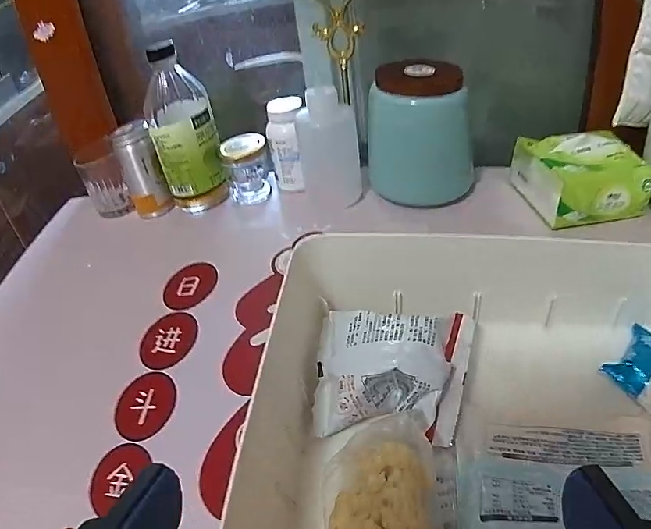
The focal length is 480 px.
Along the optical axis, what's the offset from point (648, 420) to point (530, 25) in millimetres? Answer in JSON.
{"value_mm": 206}
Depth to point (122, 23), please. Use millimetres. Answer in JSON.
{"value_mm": 503}
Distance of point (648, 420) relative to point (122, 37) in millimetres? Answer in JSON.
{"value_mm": 664}
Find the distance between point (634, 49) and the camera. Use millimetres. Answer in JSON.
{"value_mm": 380}
